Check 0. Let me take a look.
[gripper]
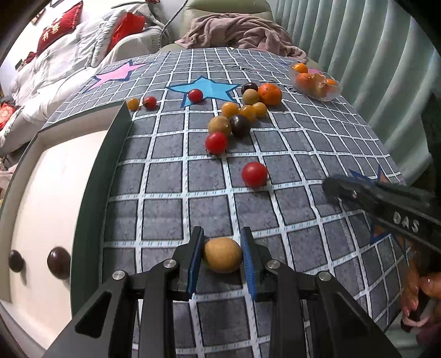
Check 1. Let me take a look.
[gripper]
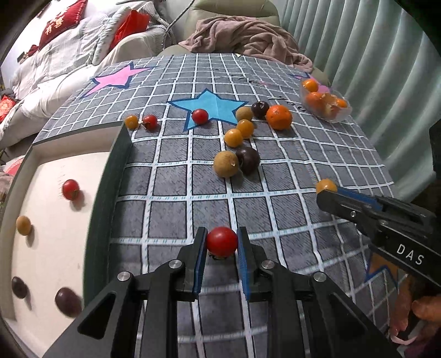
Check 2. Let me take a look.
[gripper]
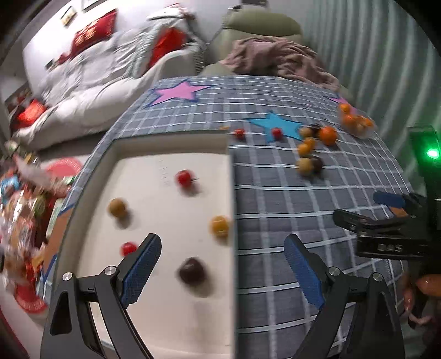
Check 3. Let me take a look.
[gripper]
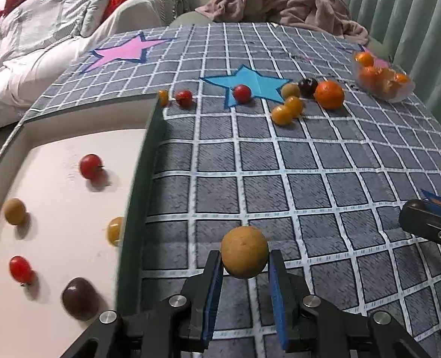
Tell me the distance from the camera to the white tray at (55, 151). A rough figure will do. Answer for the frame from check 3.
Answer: Around 22 cm
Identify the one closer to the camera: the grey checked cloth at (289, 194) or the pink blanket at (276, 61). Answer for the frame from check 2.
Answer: The grey checked cloth
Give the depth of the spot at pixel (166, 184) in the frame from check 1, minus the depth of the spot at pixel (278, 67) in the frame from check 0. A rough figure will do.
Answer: -22 cm
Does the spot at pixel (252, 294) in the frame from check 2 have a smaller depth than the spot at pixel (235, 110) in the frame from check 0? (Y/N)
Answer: Y
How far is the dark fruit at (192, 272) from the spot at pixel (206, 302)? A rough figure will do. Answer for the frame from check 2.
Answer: Around 4 cm
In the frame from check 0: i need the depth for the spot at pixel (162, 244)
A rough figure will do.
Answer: Around 12 cm
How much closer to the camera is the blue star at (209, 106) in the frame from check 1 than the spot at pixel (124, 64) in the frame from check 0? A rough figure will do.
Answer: 14 cm
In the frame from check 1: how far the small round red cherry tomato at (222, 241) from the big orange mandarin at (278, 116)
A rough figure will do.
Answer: Around 19 cm
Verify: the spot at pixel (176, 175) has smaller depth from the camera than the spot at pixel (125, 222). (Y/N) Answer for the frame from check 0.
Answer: N
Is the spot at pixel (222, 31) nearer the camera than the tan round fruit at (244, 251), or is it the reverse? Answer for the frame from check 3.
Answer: The tan round fruit at (244, 251)
